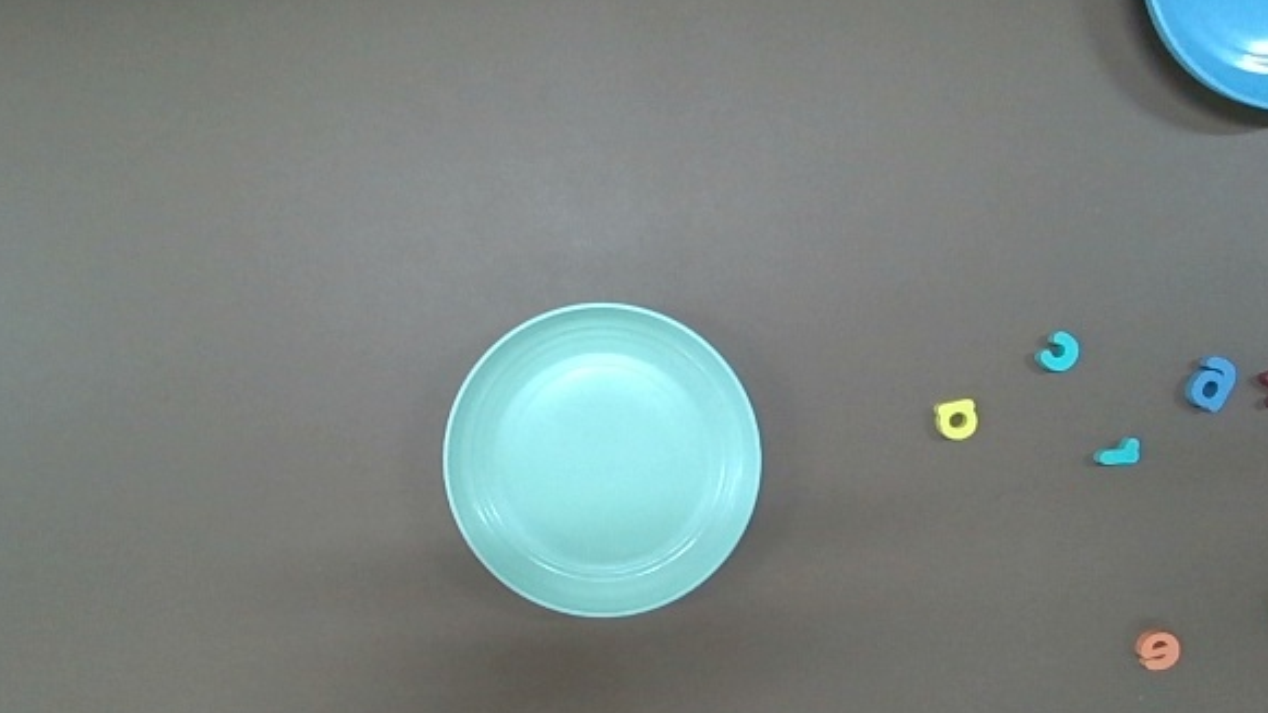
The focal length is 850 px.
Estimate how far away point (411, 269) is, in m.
0.540
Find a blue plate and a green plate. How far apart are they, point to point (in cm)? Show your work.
Blue plate: at (1225, 1), depth ≈ 51.7 cm
Green plate: at (603, 463), depth ≈ 54.6 cm
Offset in the image plane ≈ 47.7 cm
Depth offset = 54.6 − 51.7 = 2.9 cm
Total distance = √(offset in the image plane² + depth offset²) = √(47.7² + 2.9²) = 47.8 cm
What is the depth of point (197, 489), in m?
0.553
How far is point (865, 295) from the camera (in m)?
0.542
